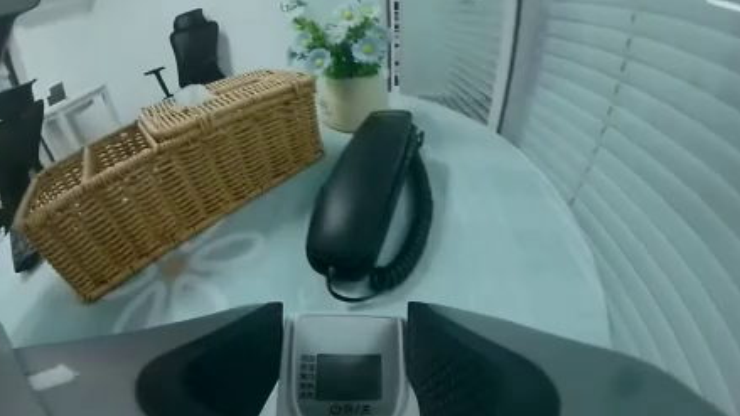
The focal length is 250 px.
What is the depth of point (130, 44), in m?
2.089
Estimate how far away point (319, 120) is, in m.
0.404
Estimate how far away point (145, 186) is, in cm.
17.2
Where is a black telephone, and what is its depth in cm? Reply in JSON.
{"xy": [359, 194], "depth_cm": 18.0}
